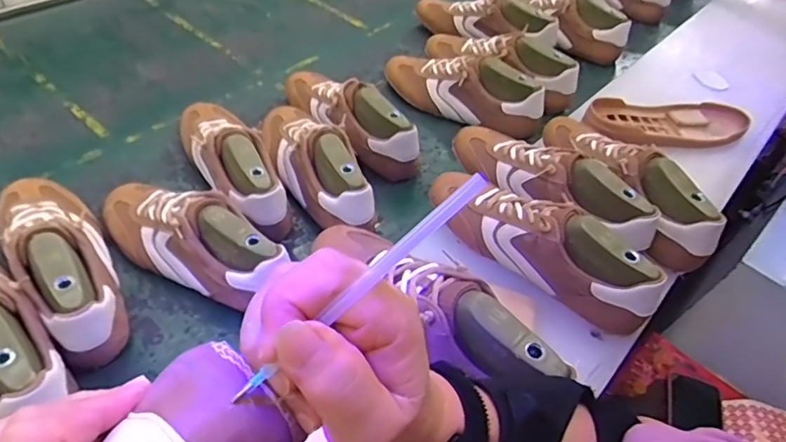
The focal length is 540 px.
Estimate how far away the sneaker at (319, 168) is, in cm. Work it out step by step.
Edge pixels: (289, 106), (346, 224)
True size parallel to the image plane ≈ 17.2 cm
Size in pixels = √((346 - 289)² + (224 - 106)²) = 131 px
Depth = focal length · true size / size in pixels = 540 · 17.2 / 131 = 70.9 cm
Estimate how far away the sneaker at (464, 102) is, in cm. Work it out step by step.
Edge pixels: (386, 64), (543, 108)
True size parallel to the image plane ≈ 27.3 cm
Size in pixels = √((543 - 386)² + (108 - 64)²) = 163 px
Depth = focal length · true size / size in pixels = 540 · 27.3 / 163 = 90.4 cm
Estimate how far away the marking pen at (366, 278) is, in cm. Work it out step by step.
Edge pixels: (231, 402), (485, 177)
True size parallel to the image plane ≈ 12.7 cm
Size in pixels = √((485 - 231)² + (402 - 177)²) = 339 px
Depth = focal length · true size / size in pixels = 540 · 12.7 / 339 = 20.2 cm
